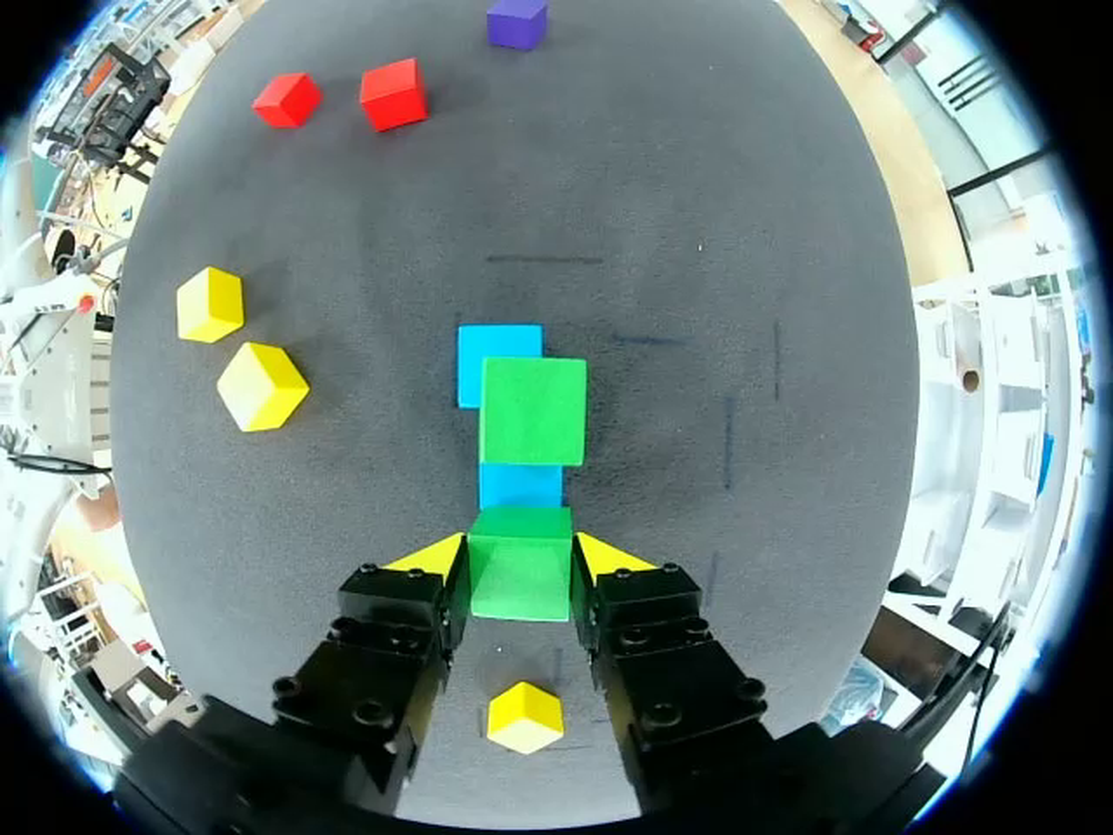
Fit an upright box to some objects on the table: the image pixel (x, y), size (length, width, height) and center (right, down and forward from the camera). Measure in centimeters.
1. yellow cube: [261, 387], [3.7, 3.6, 3.1], [-13.3, -1.3, 13.3] cm

